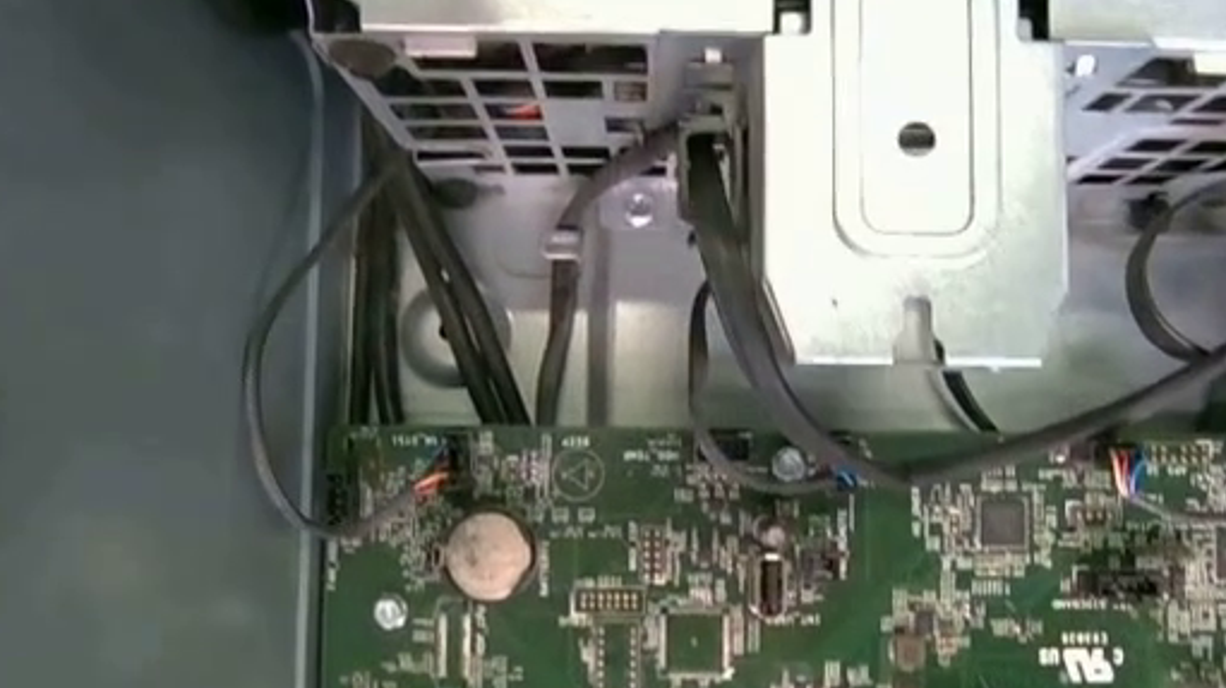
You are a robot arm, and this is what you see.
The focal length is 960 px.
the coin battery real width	2.0cm
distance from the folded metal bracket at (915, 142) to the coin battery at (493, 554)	13.0cm
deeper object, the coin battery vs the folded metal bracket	the coin battery
